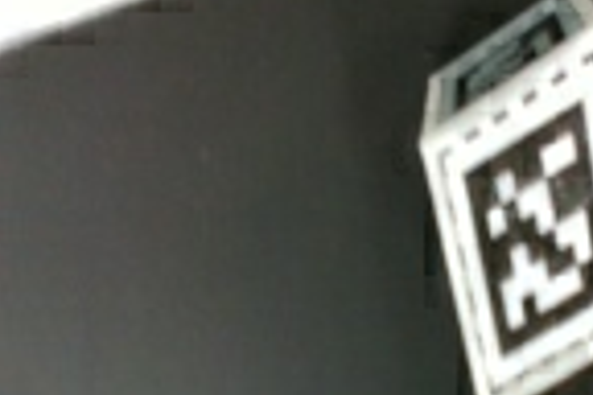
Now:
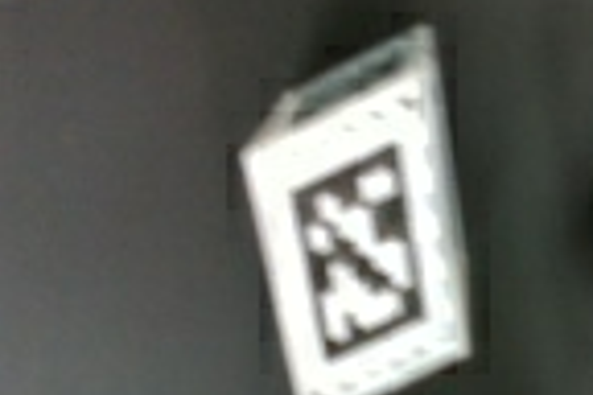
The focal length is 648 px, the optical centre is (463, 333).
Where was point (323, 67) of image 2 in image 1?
[467, 43]
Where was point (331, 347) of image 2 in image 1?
[508, 336]
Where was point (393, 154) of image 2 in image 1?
[574, 118]
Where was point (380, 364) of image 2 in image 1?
[560, 347]
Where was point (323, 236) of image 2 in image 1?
[500, 217]
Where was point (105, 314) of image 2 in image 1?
[244, 332]
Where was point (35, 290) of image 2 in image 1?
[172, 315]
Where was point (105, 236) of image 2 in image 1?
[243, 251]
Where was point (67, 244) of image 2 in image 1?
[205, 264]
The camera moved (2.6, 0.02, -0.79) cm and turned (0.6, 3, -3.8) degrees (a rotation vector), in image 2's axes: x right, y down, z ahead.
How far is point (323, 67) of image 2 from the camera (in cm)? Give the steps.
Same point in image 1: (467, 43)
Lens distortion: small, but non-square pixels can throw off triangulation
Depth by eye ≈ 13.9 cm
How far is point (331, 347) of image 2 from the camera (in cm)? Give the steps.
Same point in image 1: (508, 336)
Lens distortion: small
Without the rotation = (508, 336) rotated by (-0.6, -3, 3.8) degrees = (474, 345)
Parallax in x = 474 − 331 = 143 px
Pixels from centre = 474 − 463 = 11 px
Depth = (focal length × move right − pixels from centre × move ahead) / parallax = (648 × 2.6 − 11 × (-0.79)) / 143 = (1684.8 − (-8.69)) / 143 = 1693.49 / 143 = 11.8 cm
